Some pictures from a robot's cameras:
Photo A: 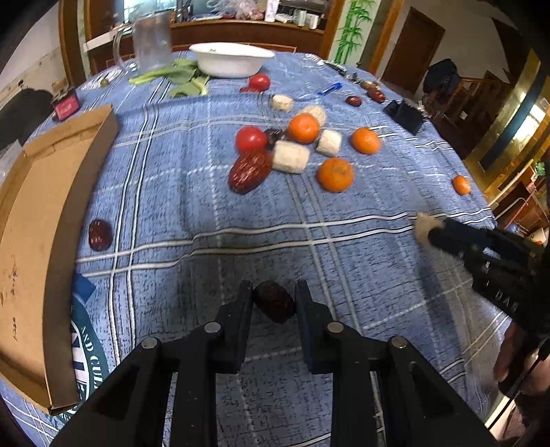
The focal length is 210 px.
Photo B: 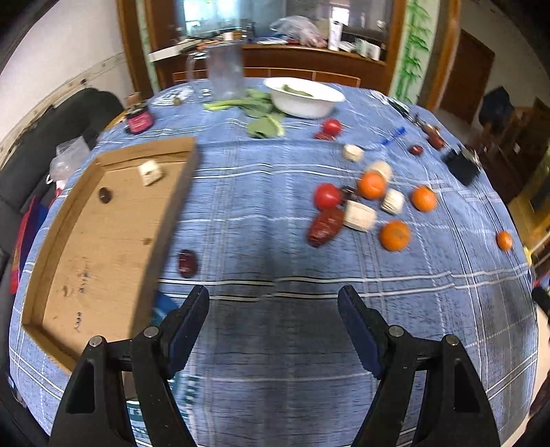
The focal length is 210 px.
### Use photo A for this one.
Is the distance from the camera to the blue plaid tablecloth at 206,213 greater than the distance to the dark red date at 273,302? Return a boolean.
true

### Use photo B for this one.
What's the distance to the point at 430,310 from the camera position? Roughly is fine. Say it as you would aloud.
sixteen centimetres

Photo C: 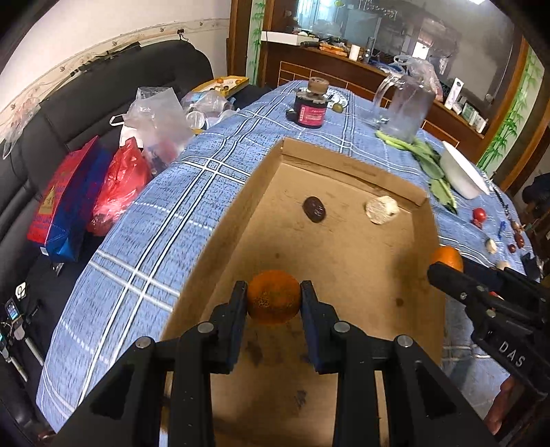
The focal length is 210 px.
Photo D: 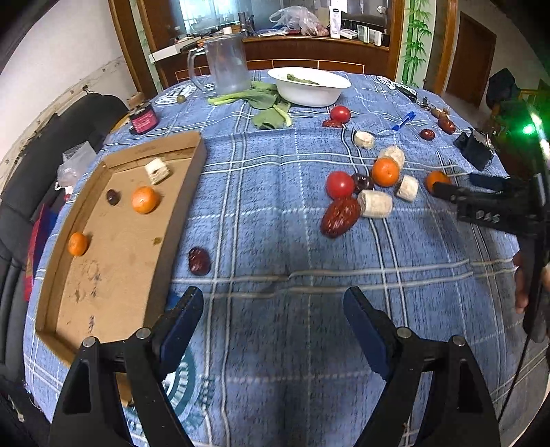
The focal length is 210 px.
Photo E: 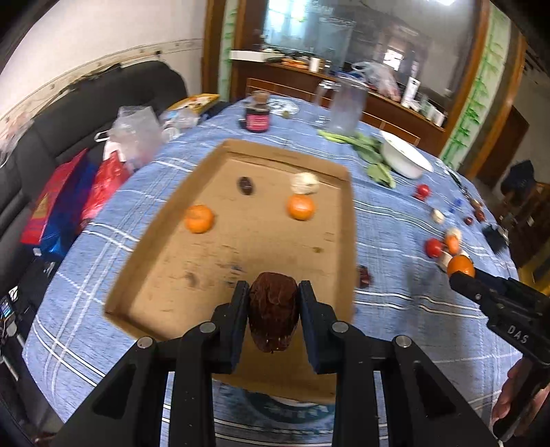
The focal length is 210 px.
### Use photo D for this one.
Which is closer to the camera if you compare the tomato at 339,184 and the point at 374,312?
the point at 374,312

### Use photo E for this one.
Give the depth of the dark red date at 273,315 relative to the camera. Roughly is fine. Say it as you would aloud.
ten centimetres

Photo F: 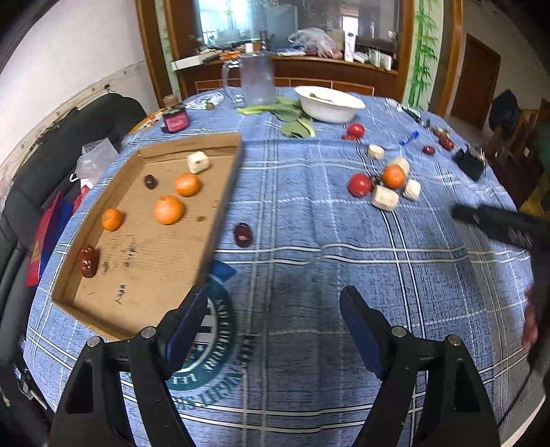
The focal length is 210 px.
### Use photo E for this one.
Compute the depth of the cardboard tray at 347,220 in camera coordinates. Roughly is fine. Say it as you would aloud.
twenty-five centimetres

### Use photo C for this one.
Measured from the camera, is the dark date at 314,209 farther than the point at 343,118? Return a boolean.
false

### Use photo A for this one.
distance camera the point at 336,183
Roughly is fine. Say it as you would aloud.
seventeen centimetres

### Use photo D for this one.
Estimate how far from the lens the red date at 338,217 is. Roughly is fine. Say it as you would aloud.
eighteen centimetres

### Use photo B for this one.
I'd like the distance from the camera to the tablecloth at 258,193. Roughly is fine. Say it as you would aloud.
twenty-four centimetres

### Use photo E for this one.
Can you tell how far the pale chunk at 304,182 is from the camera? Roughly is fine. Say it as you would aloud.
twenty-eight centimetres

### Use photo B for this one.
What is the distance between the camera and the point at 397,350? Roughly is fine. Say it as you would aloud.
six centimetres

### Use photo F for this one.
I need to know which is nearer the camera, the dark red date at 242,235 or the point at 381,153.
the dark red date at 242,235

